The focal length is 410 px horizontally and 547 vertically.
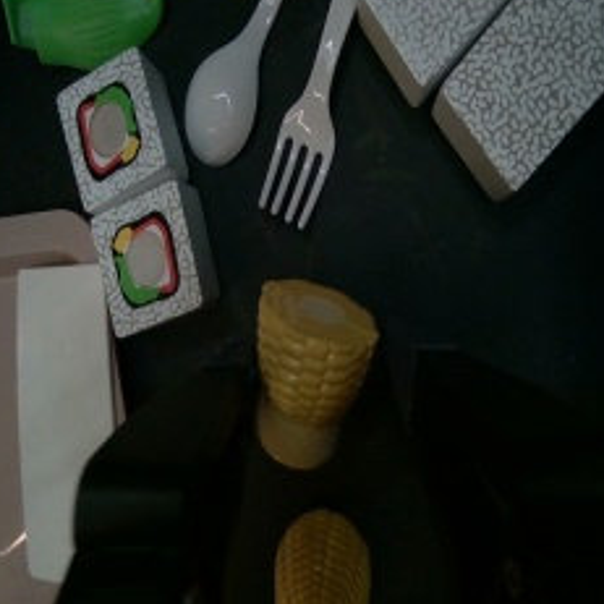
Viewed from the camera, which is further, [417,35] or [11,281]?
[11,281]

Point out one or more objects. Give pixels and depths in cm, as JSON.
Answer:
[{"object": "white plastic spoon", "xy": [231, 92], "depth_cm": 14.3}, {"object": "white slab", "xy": [48, 393], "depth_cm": 16.2}]

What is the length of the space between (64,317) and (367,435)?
122mm

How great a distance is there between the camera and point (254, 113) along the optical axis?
5.86 inches

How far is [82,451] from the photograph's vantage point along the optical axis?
0.160 metres

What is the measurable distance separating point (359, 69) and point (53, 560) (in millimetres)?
186

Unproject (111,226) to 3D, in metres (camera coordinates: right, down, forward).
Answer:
(-0.067, -0.020, 0.143)

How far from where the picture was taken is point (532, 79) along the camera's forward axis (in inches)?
4.79

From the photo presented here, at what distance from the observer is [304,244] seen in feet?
0.493

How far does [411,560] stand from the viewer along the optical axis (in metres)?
0.153

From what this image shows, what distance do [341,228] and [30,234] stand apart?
0.398 feet

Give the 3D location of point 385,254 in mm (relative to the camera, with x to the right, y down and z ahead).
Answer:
(30, -13, 146)

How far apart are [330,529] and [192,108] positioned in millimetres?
122

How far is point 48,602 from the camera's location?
0.176 metres

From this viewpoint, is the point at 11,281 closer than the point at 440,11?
No

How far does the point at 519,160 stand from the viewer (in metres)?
0.123

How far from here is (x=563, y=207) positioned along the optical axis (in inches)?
5.42
